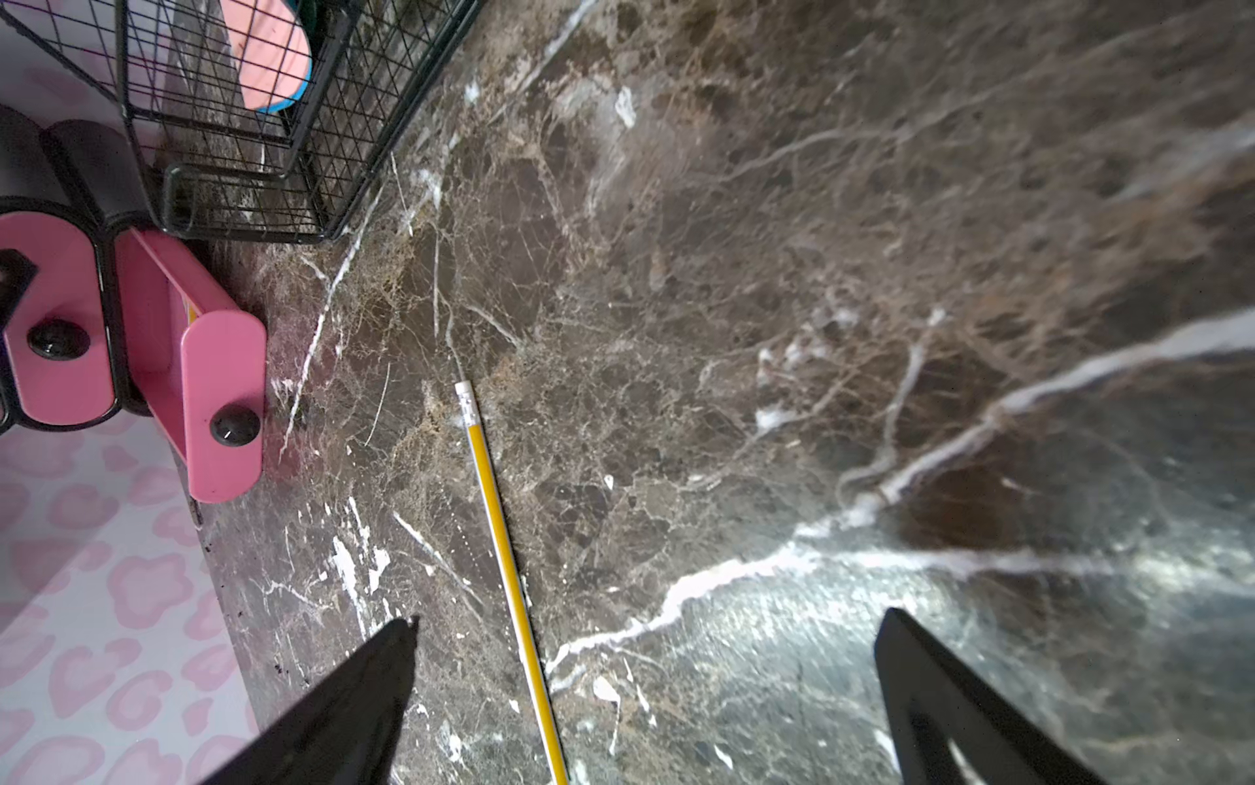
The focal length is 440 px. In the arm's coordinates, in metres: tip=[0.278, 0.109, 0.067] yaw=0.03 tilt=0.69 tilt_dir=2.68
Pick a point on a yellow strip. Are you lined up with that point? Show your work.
Yellow strip: pixel (529, 655)
Going straight down, the gripper lands at: (744, 540)
Offset right in the picture ≈ -0.101 m
Offset up in the picture ≈ -0.084 m
Picture right, in the arm's axes = (cos(yaw), sin(yaw)) = (cos(0.03), sin(0.03)) = (1.000, 0.030)
Picture up, in the arm's axes = (-sin(yaw), cos(yaw)) = (-0.030, 1.000)
Move = offset right · picture right + offset up · picture up = -0.101 · (1.000, 0.030) + (-0.084) · (-0.030, 1.000) = (-0.098, -0.087) m
New position = tip + move = (0.278, 0.109) + (-0.098, -0.087) = (0.180, 0.022) m
Length of the move = √((-0.098)² + (-0.087)²) = 0.131 m
Lined up (within 0.02 m)? 0.131 ≥ 0.02, so no
